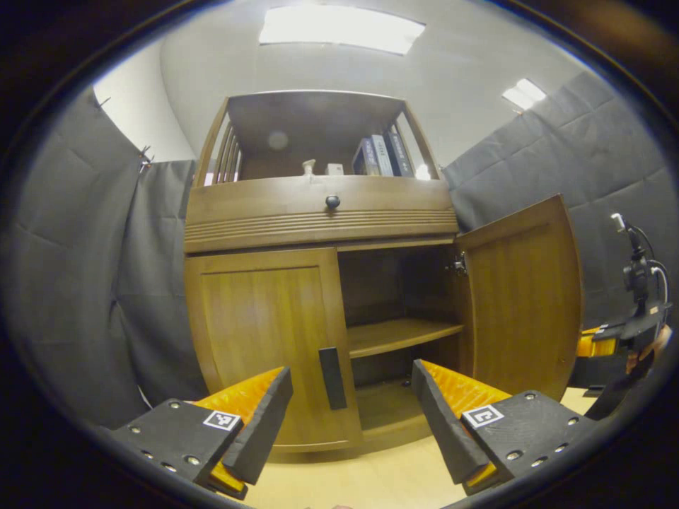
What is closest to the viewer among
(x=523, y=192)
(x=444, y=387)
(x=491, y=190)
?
(x=444, y=387)

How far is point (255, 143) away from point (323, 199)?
2.046ft

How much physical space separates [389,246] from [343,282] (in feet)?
1.127

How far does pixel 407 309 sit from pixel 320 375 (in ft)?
1.648

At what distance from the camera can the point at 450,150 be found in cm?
138.7

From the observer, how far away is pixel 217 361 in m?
0.327

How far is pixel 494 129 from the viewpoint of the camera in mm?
1009

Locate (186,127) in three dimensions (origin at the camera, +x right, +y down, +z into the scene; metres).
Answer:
(-1.754, -1.634, 1.720)

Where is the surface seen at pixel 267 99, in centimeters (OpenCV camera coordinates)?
(-25.6, -60.4, 57.2)

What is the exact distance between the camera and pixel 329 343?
39.0 centimetres

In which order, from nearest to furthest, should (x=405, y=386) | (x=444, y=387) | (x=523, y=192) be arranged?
(x=444, y=387) → (x=405, y=386) → (x=523, y=192)

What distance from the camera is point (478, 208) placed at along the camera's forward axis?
130.5cm

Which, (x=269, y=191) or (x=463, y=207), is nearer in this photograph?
(x=269, y=191)

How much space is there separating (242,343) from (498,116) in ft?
6.052

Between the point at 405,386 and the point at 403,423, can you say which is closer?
the point at 403,423

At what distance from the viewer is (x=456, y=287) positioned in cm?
49.6

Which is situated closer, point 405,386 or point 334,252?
point 334,252

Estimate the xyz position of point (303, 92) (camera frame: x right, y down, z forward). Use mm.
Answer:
(-131, -624, 571)

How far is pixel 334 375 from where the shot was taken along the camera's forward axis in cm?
36.5

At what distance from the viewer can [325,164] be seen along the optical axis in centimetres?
94.0

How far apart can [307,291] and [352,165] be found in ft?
2.540

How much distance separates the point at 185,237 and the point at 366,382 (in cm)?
83.7

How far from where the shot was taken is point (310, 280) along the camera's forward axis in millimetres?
401
